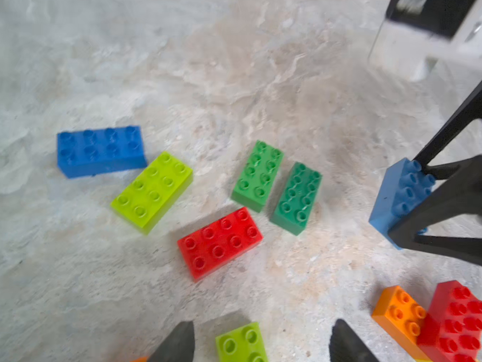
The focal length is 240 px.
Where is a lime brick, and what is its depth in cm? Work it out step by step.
Pixel: (151, 189)
Endpoints: (127, 220), (179, 160)
Size in pixels = √((179 - 127)² + (220 - 160)²) = 79 px
Actual size ≈ 6.1 cm
Distance = focal length · actual size / size in pixels = 240 · 6.1 / 79 = 18.5 cm
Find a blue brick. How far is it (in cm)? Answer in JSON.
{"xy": [100, 150], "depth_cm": 20.0}
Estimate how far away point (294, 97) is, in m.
0.317
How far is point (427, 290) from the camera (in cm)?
23.6
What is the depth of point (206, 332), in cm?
17.7
